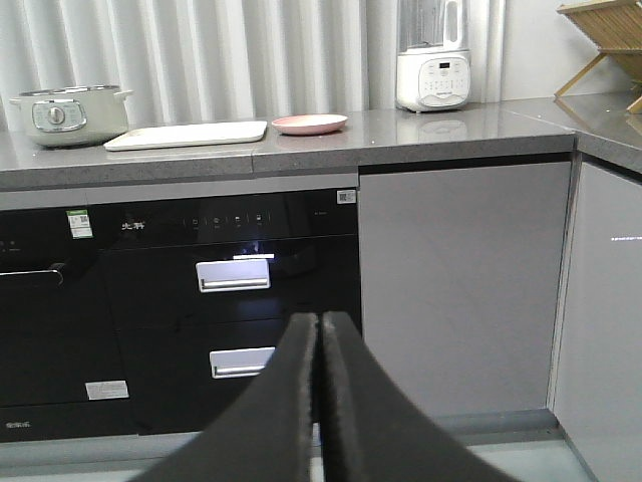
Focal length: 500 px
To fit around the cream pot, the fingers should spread 133 mm.
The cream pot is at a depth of 1196 mm.
